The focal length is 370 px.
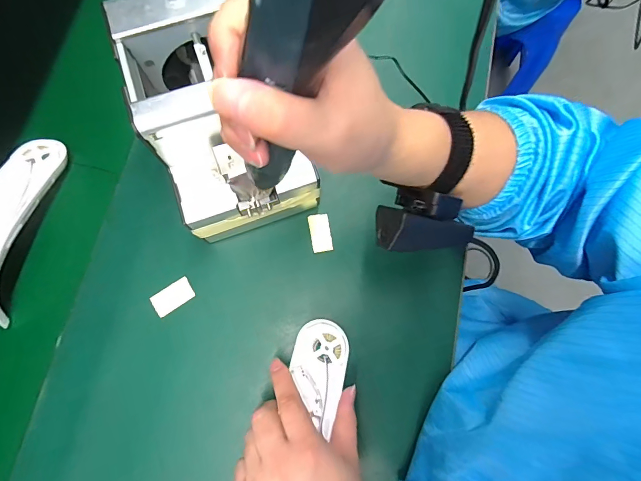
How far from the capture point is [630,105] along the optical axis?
1.334 metres

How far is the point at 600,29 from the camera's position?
129.4 centimetres

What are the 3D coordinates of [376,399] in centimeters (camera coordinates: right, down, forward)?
(5.5, 15.7, 37.0)

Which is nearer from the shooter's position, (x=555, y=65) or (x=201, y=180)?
(x=201, y=180)

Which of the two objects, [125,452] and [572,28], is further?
[572,28]

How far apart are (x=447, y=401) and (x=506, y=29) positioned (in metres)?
0.841

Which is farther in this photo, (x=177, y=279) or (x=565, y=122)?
(x=177, y=279)

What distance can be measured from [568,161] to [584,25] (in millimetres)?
1516

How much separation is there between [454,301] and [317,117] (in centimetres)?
29.6

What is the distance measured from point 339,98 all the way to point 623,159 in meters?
0.206

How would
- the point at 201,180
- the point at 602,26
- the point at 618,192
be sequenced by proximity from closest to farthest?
1. the point at 618,192
2. the point at 201,180
3. the point at 602,26

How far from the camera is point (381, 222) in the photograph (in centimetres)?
26.5

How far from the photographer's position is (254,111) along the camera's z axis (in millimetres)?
154

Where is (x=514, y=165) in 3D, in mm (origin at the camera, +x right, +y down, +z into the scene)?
(140, -54, 266)

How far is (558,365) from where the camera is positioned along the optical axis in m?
0.236

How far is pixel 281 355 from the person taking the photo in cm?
37.8

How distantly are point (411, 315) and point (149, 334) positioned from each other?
0.268 meters

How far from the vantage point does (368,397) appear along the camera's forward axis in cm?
37.1

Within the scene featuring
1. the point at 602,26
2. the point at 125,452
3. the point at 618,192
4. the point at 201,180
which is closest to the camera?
the point at 618,192

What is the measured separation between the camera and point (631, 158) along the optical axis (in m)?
0.240

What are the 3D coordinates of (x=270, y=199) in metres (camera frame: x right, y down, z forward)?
(-0.046, -0.037, 0.335)

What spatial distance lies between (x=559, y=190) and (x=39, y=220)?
0.498 meters

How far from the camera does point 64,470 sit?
14.11 inches
